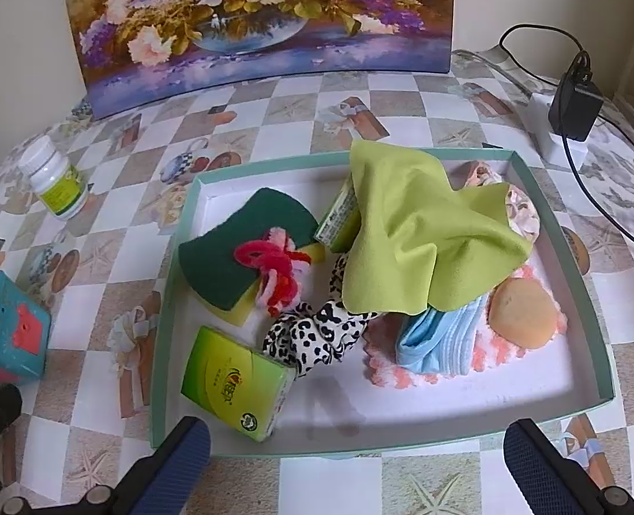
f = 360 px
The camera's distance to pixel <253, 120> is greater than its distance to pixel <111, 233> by 7 cm.
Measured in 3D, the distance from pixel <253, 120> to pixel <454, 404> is 37 cm.
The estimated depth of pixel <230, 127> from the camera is 40 cm.
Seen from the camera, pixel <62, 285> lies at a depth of 31 cm.
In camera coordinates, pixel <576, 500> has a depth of 5 cm.
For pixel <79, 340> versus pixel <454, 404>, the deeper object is pixel <79, 340>.
